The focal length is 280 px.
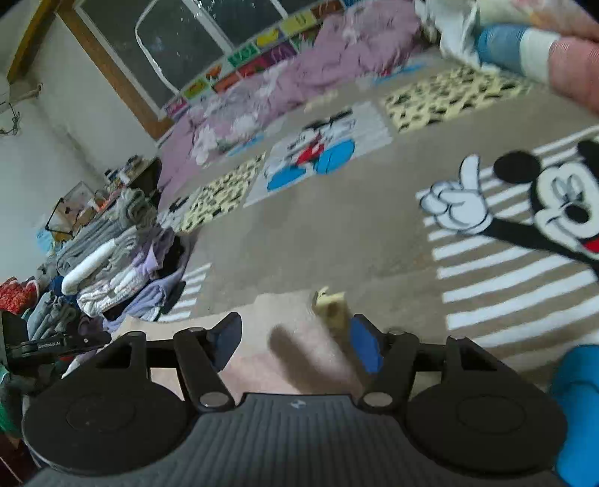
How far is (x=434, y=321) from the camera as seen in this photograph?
0.563 ft

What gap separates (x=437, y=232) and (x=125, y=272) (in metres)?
0.47

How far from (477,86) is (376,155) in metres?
0.28

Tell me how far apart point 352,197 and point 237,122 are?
1006 millimetres

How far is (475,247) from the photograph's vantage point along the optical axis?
18.9 centimetres

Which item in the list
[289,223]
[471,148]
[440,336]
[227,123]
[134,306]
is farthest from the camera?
[227,123]

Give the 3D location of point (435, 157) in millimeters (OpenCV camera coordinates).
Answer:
(172, -117, 299)

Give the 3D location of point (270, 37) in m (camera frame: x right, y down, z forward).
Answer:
(-0.126, -1.102, 1.111)

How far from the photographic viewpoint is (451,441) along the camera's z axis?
0.127 ft

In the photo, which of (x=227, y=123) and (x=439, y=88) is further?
(x=227, y=123)

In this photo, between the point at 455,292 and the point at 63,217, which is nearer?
the point at 455,292

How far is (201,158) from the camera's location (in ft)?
3.96

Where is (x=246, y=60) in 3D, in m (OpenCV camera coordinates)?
(-0.260, -1.021, 1.214)

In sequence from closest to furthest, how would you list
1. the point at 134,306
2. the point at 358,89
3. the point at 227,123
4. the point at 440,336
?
the point at 440,336 → the point at 134,306 → the point at 358,89 → the point at 227,123

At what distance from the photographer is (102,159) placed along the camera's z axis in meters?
1.73

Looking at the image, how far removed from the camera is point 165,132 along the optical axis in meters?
1.58

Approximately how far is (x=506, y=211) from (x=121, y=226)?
51.7 cm

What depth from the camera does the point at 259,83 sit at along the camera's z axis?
118.2cm

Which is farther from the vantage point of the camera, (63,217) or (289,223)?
(63,217)

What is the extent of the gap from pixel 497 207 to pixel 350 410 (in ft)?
0.77

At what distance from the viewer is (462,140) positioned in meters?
0.29

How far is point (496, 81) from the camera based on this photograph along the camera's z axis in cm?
34.3

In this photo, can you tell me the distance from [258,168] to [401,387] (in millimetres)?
657
